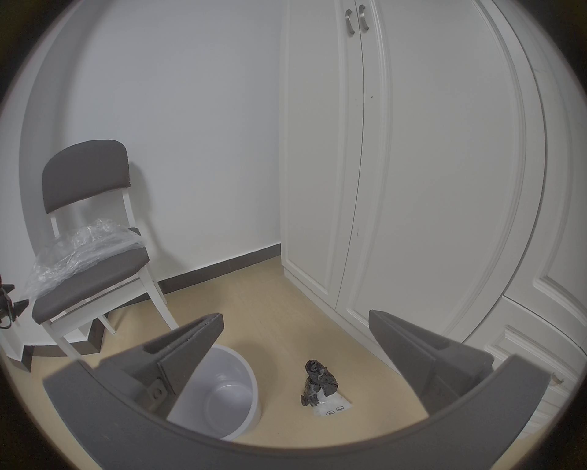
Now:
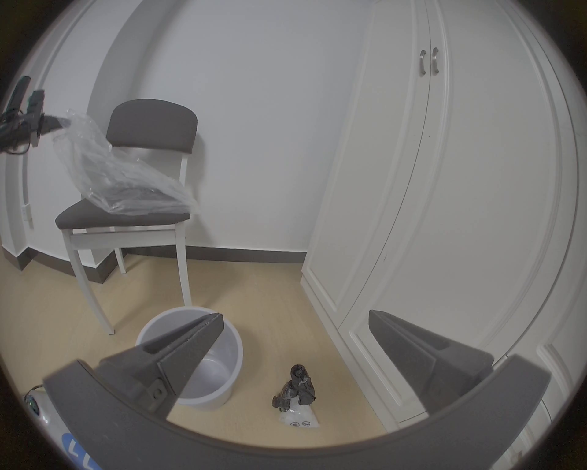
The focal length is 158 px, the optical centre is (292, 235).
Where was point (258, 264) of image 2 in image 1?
[238, 272]
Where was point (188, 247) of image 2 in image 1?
[163, 282]
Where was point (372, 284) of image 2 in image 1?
[353, 260]
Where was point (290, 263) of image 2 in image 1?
[269, 259]
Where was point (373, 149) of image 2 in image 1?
[316, 124]
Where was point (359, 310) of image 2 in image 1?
[349, 287]
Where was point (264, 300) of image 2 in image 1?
[256, 305]
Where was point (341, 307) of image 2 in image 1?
[330, 288]
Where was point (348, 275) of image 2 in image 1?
[327, 257]
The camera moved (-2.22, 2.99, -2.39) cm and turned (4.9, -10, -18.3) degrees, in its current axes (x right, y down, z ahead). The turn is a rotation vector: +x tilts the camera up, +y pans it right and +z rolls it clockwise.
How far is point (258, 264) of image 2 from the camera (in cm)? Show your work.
Same point in image 1: (238, 272)
Lens distortion: small
Without the rotation = (238, 272) rotated by (-4.9, 10, 18.3) degrees = (256, 270)
Parallax in y = 270 - 264 = 6 px, too small to triangulate
Depth by eye ≈ 100.1 cm
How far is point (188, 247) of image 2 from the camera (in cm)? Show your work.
Same point in image 1: (163, 282)
Lens distortion: too large to triangulate
Depth by eye ≈ 81.4 cm
